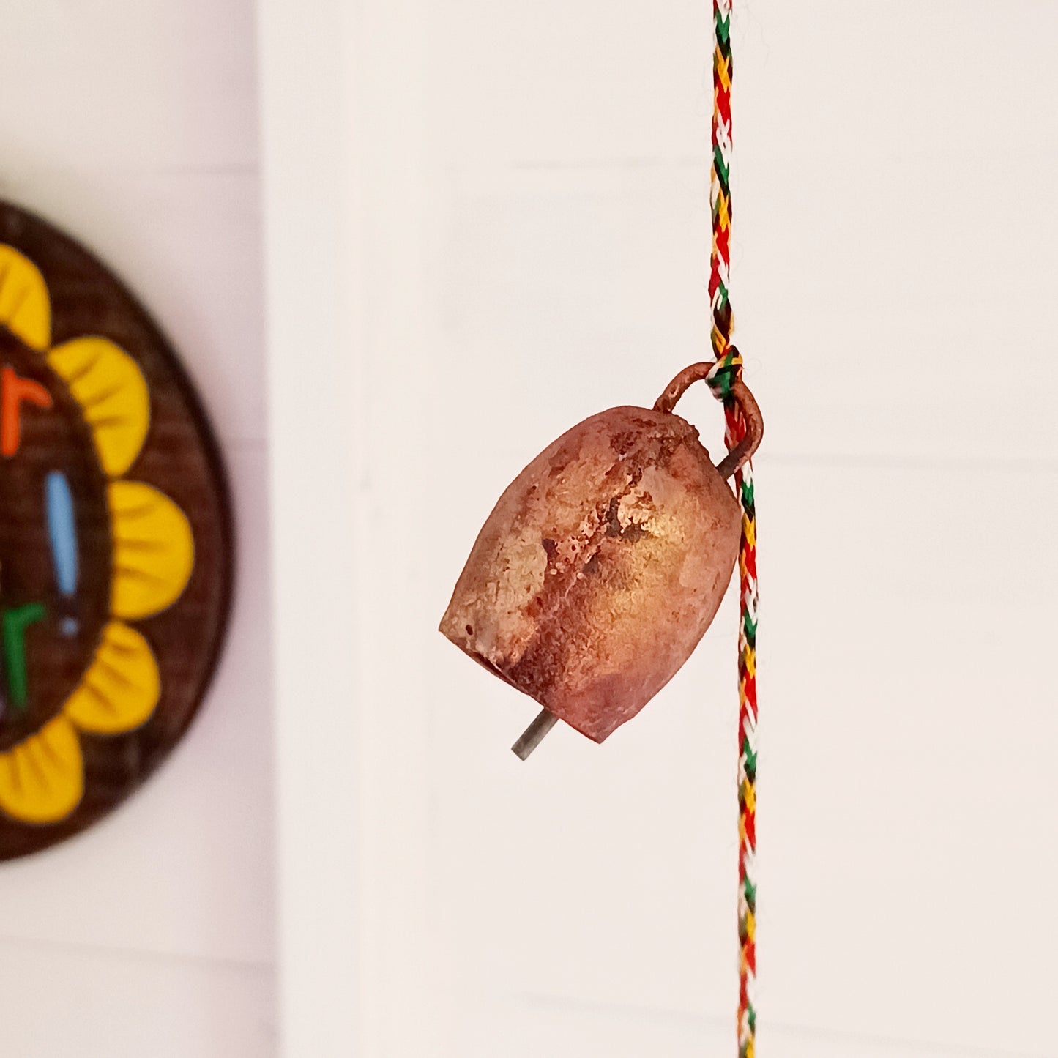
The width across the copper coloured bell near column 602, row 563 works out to 4 centimetres.
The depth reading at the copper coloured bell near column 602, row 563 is 27 centimetres.
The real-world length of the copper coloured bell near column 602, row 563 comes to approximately 7 centimetres.
